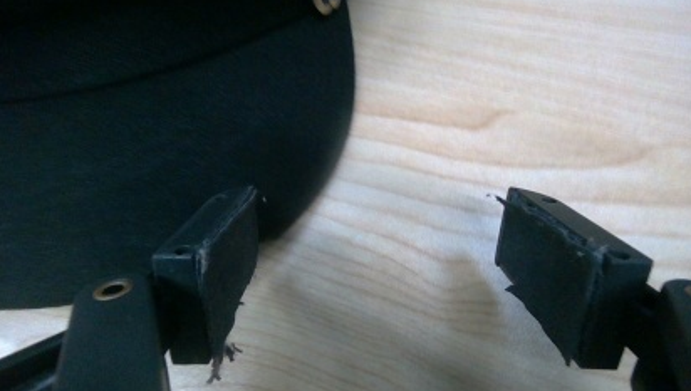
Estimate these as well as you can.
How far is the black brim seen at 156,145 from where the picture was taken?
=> 0.154 m
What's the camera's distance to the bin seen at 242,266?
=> I can't spot any bin.
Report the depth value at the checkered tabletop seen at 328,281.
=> No checkered tabletop in view, so I can't say.
